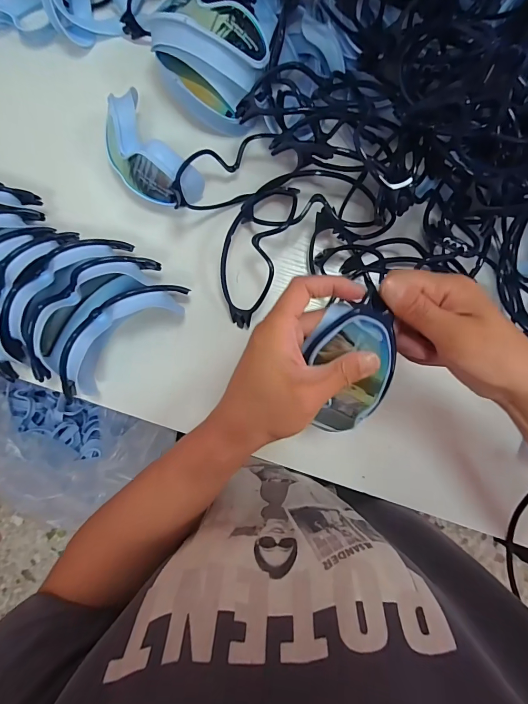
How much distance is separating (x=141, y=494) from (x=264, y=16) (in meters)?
0.472

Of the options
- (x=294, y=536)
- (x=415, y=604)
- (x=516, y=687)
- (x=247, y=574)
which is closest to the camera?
(x=516, y=687)

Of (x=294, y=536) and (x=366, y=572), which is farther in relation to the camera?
(x=294, y=536)

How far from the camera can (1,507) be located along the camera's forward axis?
3.896 ft

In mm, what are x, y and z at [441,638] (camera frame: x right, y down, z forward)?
(88, 140, 187)

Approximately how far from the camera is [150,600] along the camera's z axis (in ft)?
0.740

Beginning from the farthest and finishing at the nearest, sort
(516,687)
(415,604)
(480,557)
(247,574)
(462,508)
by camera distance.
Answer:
(480,557), (462,508), (247,574), (415,604), (516,687)

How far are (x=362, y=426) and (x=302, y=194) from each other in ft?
0.844

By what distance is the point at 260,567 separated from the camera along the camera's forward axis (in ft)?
0.768

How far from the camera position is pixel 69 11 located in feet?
1.270

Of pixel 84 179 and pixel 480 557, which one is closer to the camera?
pixel 84 179

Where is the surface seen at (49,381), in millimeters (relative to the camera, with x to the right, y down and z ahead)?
(-211, 27, 374)

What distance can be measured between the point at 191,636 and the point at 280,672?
0.154ft

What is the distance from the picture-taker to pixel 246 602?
21.6cm

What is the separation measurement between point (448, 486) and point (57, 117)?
581 millimetres

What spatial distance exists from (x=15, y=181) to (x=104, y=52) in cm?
17.8

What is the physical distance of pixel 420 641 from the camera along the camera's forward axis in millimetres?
188

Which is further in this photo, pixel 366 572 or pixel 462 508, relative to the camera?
pixel 462 508

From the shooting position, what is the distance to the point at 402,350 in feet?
0.812

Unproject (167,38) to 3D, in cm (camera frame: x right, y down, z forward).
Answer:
(-9.3, -30.3, 33.7)

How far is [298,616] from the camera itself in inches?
8.25

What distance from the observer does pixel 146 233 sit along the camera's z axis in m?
0.395

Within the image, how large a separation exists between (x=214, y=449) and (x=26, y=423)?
0.952 meters
